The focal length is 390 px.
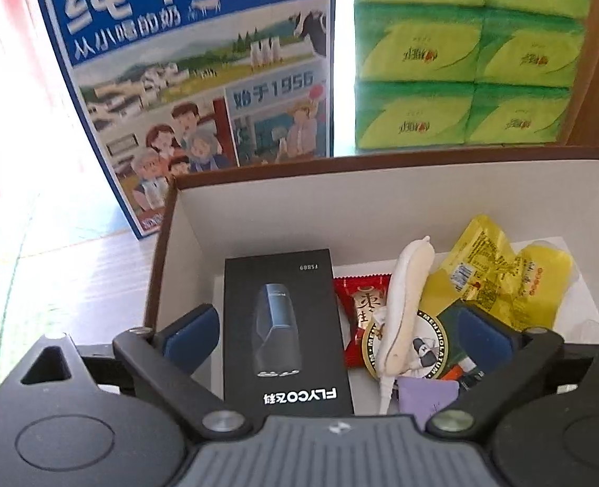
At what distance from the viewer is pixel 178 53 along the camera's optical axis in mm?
253

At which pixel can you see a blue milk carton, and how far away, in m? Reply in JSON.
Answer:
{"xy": [200, 52], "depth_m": 0.261}

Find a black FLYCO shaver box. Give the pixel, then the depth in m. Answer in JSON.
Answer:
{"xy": [284, 325], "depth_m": 0.253}

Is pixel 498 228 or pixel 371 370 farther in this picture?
pixel 498 228

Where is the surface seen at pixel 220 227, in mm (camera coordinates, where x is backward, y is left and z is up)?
(-272, 56, 10)

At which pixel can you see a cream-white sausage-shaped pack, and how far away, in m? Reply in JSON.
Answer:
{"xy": [408, 299], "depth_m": 0.262}

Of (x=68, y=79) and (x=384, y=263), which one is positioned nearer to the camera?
(x=68, y=79)

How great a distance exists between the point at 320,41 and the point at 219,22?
0.093 m

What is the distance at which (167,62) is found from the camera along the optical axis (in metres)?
0.254

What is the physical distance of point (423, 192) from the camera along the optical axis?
266 mm

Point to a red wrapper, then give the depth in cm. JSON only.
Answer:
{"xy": [363, 304], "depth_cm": 28.0}

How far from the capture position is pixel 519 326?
9.79 inches

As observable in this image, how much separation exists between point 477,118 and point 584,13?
178mm

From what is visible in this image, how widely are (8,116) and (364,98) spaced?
130.1 centimetres

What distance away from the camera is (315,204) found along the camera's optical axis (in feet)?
0.876

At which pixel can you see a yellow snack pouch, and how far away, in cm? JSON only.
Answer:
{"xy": [499, 278], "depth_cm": 25.7}

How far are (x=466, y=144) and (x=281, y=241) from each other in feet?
0.857

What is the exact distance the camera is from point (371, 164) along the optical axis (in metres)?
0.247

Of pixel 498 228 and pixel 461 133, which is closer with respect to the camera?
pixel 498 228

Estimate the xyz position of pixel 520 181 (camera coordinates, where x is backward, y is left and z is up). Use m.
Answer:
(-0.262, -0.168, 0.045)

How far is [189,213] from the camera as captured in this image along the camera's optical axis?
0.854ft

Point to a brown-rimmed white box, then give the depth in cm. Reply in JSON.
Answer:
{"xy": [389, 199], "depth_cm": 26.9}

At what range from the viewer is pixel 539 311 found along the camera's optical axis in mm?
230
